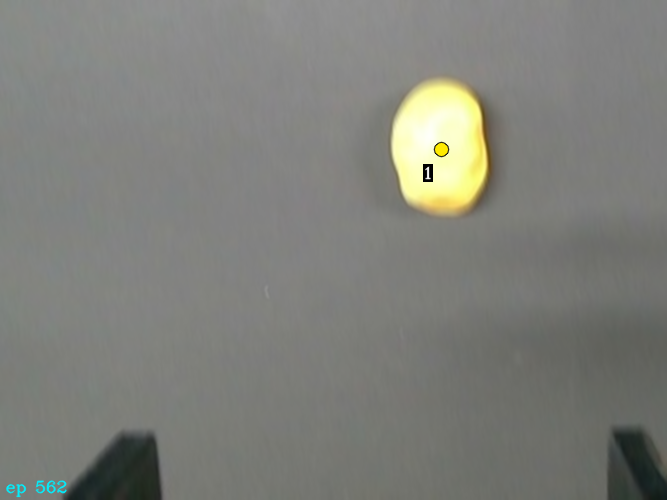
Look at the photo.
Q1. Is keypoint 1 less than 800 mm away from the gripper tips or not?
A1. Yes

